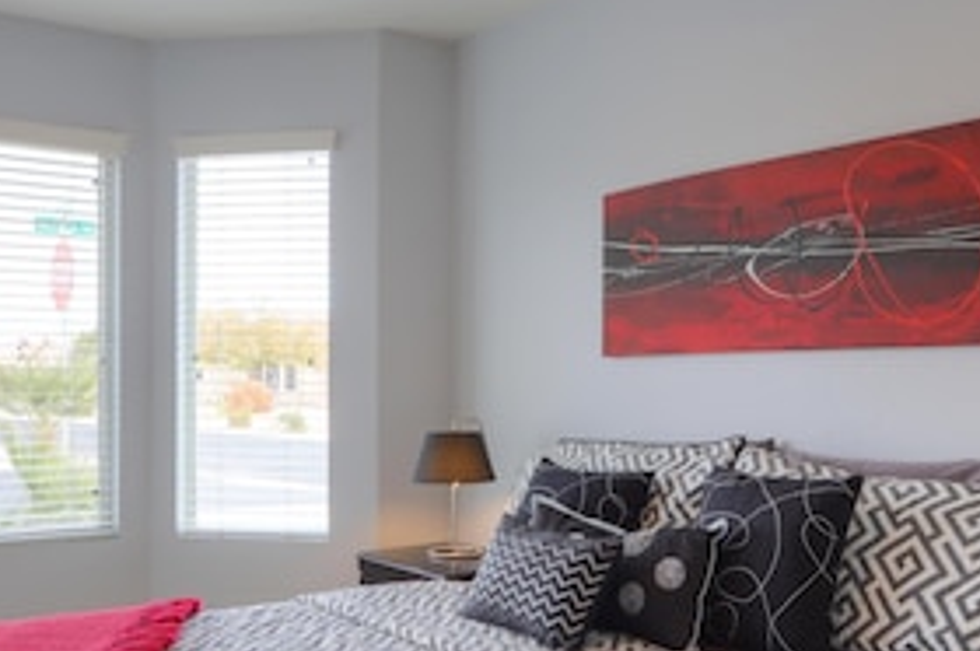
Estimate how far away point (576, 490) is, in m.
2.83
